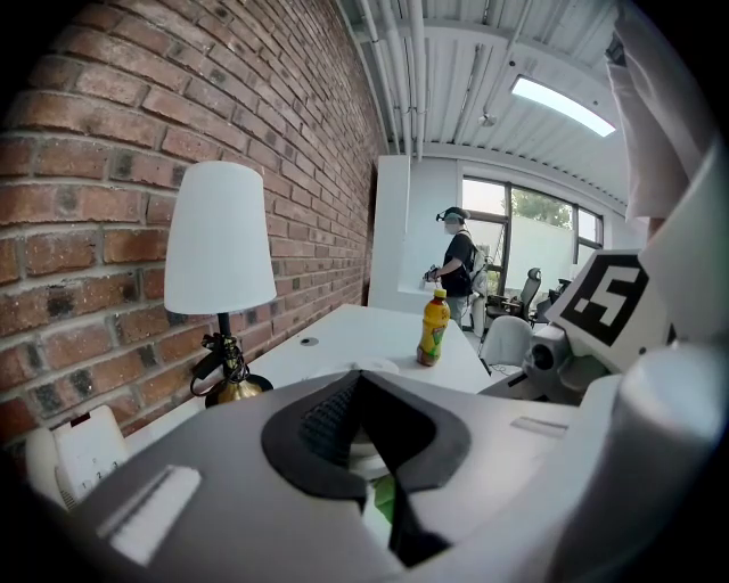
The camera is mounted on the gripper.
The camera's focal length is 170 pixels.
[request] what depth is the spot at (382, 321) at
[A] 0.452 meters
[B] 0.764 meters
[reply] B
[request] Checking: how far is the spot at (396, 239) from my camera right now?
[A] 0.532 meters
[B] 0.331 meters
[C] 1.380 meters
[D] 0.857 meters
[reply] C
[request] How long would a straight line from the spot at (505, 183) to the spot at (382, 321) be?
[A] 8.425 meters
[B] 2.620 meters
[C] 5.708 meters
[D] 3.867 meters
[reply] D
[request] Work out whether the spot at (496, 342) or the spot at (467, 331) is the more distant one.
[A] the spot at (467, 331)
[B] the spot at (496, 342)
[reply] A
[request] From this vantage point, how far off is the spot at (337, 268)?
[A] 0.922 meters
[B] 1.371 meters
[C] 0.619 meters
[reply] A
